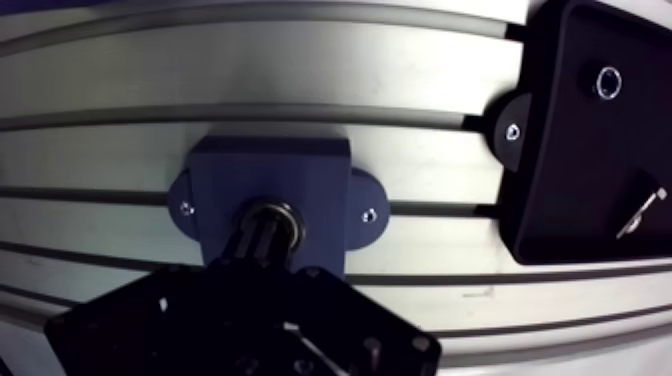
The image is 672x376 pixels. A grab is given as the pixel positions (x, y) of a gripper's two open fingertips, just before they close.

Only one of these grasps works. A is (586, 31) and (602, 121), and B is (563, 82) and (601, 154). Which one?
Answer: A

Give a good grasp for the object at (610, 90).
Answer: [[585, 116], [603, 41]]

